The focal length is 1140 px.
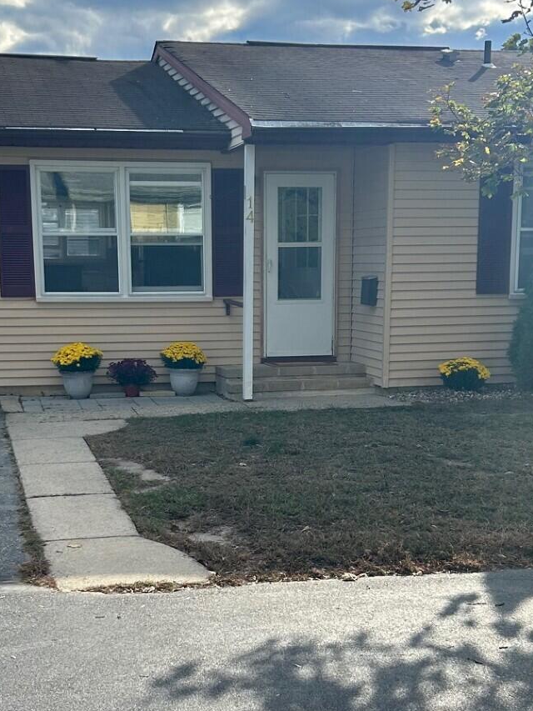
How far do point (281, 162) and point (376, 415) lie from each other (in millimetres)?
3795

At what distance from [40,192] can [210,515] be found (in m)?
6.59

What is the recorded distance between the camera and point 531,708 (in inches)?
168

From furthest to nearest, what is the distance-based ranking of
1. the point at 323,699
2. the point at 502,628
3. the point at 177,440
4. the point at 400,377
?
the point at 400,377
the point at 177,440
the point at 502,628
the point at 323,699

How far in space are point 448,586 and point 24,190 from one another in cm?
828

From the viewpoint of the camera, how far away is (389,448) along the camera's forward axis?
9433 millimetres

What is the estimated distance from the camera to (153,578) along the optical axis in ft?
19.8

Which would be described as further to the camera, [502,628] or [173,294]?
[173,294]

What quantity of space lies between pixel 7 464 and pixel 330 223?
6188 millimetres

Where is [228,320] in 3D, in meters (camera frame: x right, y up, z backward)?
(-0.45, 0.39, -13.45)

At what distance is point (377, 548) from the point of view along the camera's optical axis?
6.51m

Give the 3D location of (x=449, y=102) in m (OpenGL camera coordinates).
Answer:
(1.61, 2.20, -10.37)

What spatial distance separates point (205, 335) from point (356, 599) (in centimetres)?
793

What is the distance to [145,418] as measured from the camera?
11.1m

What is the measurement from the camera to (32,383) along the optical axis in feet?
42.5

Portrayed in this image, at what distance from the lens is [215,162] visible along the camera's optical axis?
43.7 ft

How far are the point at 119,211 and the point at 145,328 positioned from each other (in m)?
1.35

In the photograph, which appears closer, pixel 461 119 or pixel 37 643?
pixel 37 643

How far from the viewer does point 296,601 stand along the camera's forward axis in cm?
565

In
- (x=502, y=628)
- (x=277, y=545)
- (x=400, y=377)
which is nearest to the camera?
(x=502, y=628)

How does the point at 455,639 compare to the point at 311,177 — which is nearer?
the point at 455,639

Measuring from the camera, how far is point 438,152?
10.5 m

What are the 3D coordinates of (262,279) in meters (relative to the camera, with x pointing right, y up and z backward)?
(-0.05, 0.88, -13.62)
